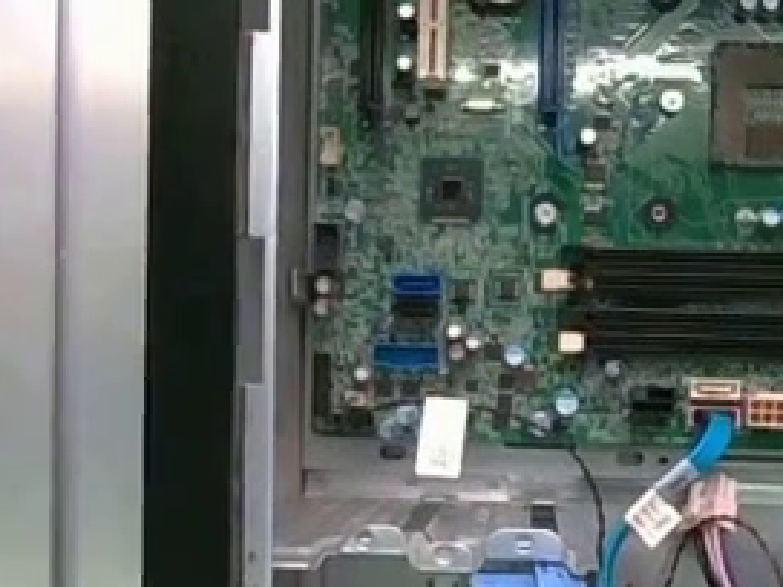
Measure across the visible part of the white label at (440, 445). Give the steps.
Physical size ≈ 2.4 cm
Edges: (437, 475), (446, 398)
Size in the image = √((446 − 437)² + (475 − 398)²) = 78 px
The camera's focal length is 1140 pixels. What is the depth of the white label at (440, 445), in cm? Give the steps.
Depth = focal length × physical size / size in the image = 1140 × 2.4 / 78 = 35.1 cm
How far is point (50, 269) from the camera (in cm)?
42.1
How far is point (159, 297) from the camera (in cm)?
24.2
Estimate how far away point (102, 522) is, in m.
0.424
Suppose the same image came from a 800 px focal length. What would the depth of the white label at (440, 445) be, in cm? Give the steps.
Depth = focal length × physical size / size in the image = 800 × 2.4 / 78 = 24.6 cm
